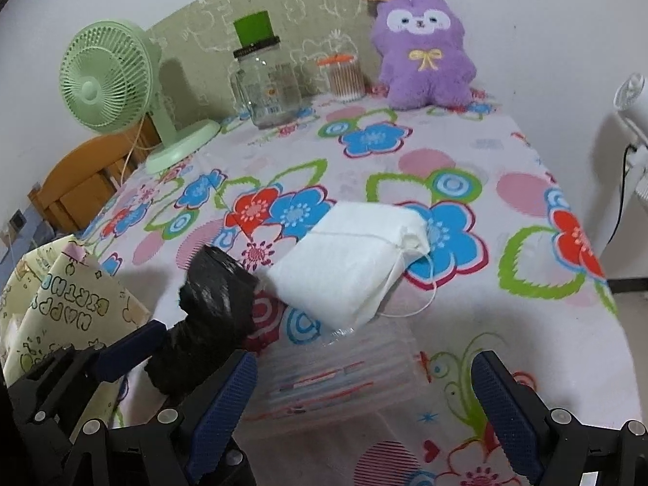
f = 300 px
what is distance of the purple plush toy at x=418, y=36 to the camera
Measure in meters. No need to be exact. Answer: roughly 0.30 m
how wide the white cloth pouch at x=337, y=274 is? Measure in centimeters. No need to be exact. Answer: roughly 9 cm
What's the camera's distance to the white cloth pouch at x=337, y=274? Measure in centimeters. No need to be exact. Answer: roughly 16 cm
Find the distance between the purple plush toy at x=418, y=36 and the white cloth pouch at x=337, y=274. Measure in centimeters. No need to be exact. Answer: roughly 36 cm
